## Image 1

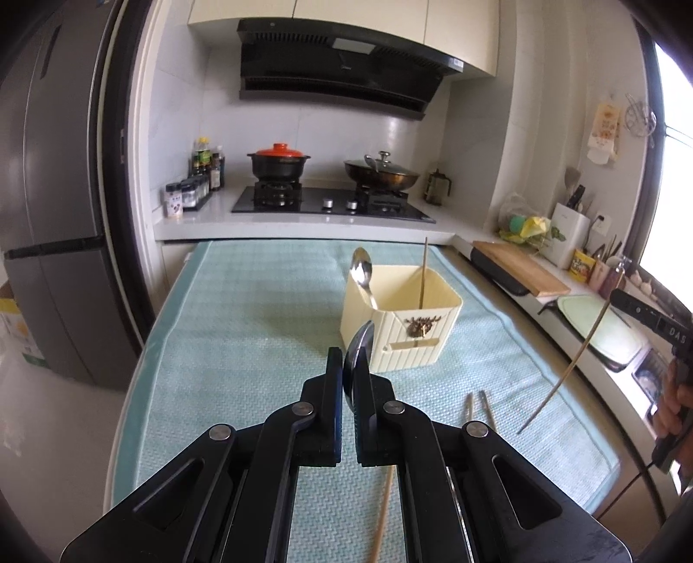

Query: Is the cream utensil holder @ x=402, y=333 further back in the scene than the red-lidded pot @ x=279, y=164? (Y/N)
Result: N
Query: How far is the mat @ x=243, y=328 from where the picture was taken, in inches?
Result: About 18.0 inches
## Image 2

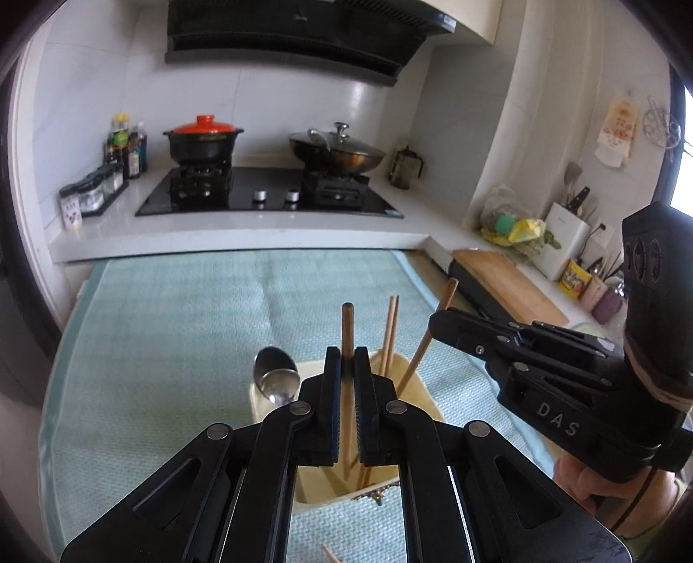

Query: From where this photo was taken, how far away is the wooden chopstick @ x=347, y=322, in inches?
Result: About 5.5 inches
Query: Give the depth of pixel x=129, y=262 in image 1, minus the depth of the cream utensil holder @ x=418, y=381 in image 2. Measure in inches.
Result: 15.2 inches
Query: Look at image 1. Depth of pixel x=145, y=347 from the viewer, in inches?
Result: About 14.4 inches
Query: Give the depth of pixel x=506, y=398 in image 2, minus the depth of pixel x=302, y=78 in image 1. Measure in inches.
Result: -31.1 inches
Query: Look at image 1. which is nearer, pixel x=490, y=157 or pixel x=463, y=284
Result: Pixel x=463, y=284
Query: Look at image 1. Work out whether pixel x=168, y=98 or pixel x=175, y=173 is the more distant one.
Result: Pixel x=175, y=173
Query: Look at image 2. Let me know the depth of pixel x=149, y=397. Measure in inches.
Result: About 10.6 inches
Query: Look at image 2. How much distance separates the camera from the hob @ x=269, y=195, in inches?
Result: About 27.9 inches
